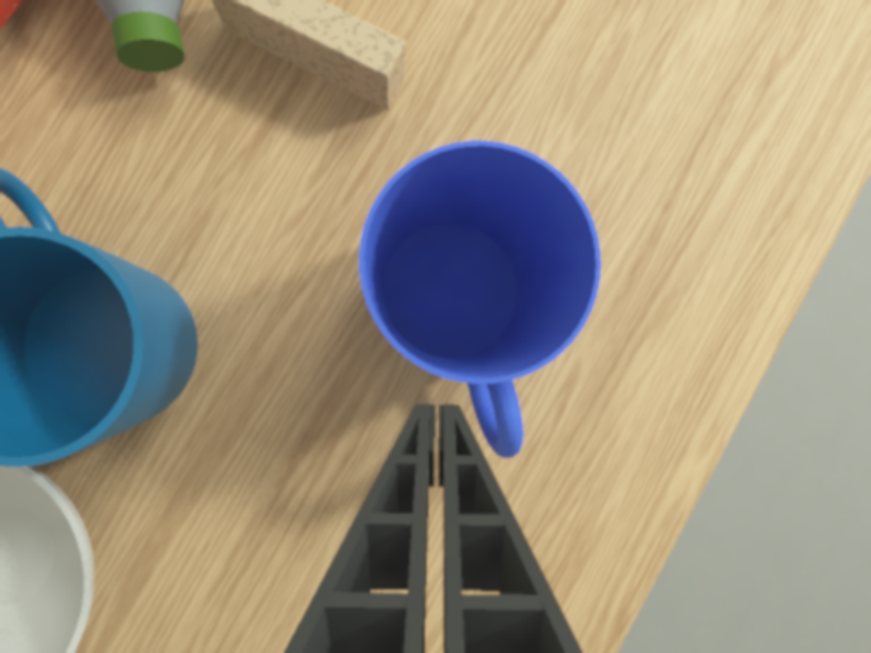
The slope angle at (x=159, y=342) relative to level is 88 degrees.
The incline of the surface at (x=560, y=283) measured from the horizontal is 89 degrees.
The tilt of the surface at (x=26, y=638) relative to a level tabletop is 42 degrees.
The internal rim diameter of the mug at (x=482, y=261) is 81 mm.
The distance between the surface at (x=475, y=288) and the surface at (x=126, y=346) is 179 mm.
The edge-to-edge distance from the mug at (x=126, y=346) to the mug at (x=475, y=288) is 87 mm.
